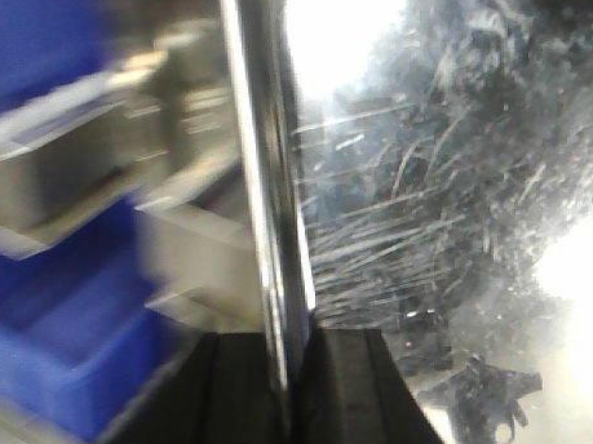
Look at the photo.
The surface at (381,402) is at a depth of 3.5 inches.
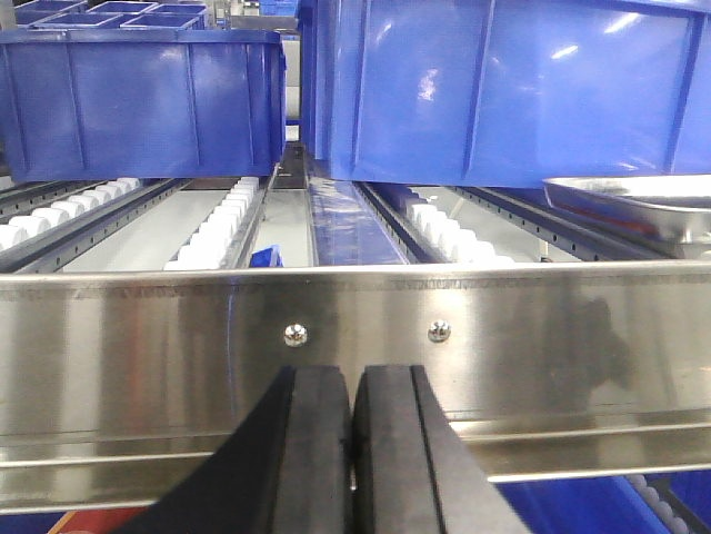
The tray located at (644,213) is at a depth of 13.6 inches.
